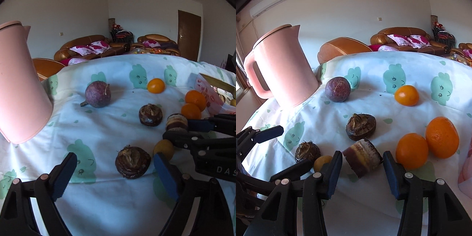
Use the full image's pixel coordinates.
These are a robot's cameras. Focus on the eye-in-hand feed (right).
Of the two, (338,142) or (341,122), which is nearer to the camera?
(338,142)

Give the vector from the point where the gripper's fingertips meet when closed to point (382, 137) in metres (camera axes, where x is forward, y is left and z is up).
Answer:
(0.014, -0.027, 0.019)

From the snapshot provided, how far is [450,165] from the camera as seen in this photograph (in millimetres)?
85

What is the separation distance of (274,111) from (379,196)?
0.355 m

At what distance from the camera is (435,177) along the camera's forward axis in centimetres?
8.4

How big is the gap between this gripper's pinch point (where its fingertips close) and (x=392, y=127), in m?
0.056

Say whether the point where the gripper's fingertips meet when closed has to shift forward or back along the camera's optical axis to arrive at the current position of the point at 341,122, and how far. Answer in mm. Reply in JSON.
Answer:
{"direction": "forward", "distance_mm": 53}

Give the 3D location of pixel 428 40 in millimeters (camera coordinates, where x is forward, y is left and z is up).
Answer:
(2000, -1974, 2200)

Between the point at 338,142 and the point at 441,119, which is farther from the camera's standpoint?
the point at 338,142

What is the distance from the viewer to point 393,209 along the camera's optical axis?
7.7cm

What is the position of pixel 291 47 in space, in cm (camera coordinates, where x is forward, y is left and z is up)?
(19.5, 15.0, 16.9)

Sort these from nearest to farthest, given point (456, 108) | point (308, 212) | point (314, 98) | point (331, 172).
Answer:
1. point (308, 212)
2. point (331, 172)
3. point (456, 108)
4. point (314, 98)

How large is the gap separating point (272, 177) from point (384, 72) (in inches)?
9.28

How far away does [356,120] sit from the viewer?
5.54 inches

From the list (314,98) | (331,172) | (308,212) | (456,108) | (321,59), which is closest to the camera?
(308,212)

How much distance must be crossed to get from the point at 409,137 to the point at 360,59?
204 millimetres

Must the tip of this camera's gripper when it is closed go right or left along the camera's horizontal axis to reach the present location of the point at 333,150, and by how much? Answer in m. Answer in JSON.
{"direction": "left", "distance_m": 0.038}

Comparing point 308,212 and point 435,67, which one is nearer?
point 308,212

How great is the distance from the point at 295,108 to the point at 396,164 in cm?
26.5

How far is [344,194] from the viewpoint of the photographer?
10.0 cm

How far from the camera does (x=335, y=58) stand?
0.907 feet

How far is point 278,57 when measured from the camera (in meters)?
0.182

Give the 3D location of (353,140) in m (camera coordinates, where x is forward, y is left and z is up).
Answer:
(0.144, 0.001, -0.029)

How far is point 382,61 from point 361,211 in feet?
0.801

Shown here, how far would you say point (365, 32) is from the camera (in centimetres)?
190.7

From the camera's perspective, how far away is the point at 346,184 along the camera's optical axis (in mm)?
108

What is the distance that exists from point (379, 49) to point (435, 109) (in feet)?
3.974
